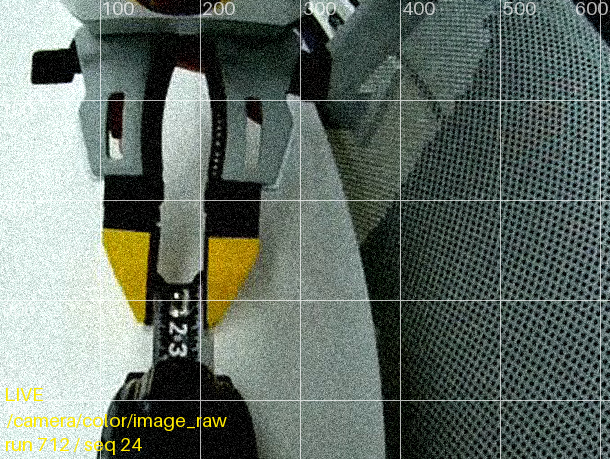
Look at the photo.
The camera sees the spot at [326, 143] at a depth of 271 mm.
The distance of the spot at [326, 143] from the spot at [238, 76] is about 136 mm.
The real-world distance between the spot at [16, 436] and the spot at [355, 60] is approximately 348 mm.
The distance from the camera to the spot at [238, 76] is 141 mm.
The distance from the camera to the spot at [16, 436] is 117 mm.
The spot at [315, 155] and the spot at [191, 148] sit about 83 mm from each other.
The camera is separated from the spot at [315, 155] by 260 mm.
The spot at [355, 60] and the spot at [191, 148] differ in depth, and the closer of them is the spot at [191, 148].
